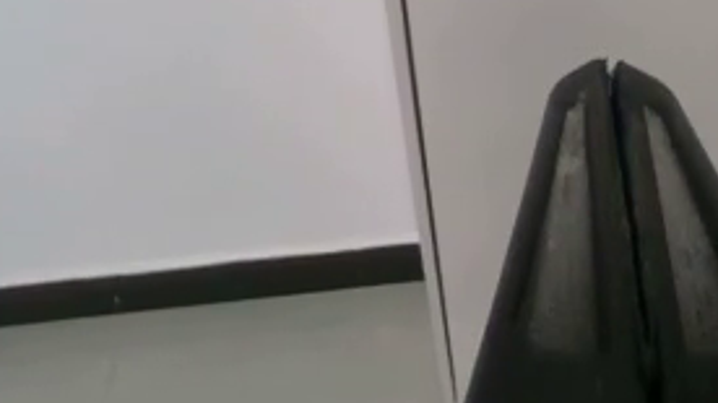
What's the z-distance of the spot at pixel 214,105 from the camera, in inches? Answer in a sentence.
Measured from the camera, the spot at pixel 214,105 is 35.7 in away.
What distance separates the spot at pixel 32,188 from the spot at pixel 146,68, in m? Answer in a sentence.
From the spot at pixel 32,188 to the spot at pixel 146,68 it is 0.215 m.
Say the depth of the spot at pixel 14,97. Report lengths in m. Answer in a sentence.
From the lens, the spot at pixel 14,97 is about 0.905 m away.
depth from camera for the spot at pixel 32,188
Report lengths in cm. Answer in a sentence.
The depth of the spot at pixel 32,188 is 99.5 cm.
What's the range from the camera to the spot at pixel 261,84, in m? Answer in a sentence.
The depth of the spot at pixel 261,84 is 0.885 m.
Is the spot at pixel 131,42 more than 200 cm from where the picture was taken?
Nope
